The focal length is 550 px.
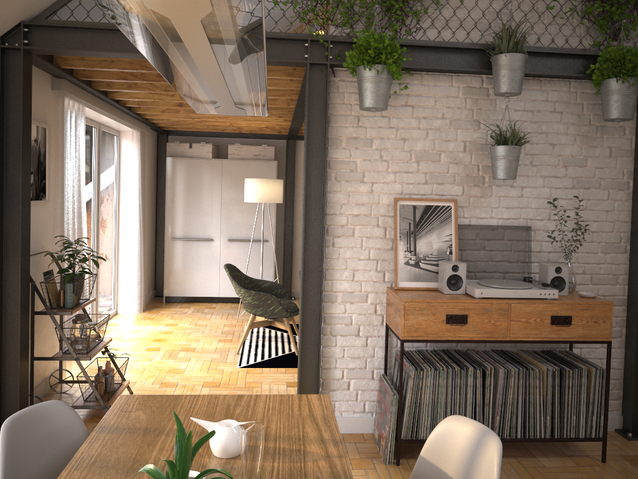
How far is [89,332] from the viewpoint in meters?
3.80

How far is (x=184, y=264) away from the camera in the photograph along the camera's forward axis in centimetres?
757

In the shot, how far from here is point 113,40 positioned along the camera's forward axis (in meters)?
3.34

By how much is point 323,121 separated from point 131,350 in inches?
126

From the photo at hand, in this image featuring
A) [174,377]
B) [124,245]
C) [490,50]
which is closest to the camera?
[490,50]

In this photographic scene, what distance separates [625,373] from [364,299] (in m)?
1.86

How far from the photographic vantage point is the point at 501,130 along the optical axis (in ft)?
11.9

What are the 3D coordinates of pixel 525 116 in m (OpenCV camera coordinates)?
(1.36, -0.65, 3.62)

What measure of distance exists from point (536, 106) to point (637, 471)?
2.27 m

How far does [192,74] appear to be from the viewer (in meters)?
1.38

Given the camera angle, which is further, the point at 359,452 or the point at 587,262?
the point at 587,262

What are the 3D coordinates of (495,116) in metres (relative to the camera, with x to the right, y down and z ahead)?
(1.15, -0.65, 3.61)

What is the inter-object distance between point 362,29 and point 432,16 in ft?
1.58

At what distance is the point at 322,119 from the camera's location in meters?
3.47

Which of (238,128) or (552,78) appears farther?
(238,128)

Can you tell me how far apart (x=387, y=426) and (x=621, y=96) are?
8.06 ft

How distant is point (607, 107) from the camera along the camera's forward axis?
347cm

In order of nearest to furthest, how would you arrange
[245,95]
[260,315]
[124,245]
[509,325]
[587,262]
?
[245,95]
[509,325]
[587,262]
[260,315]
[124,245]

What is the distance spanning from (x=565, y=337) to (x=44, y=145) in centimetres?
370

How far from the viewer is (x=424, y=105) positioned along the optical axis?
11.7 ft

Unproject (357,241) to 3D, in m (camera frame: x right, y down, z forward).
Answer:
(0.25, 0.17, 3.56)

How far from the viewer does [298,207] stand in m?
8.26

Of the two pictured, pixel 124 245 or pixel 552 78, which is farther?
pixel 124 245
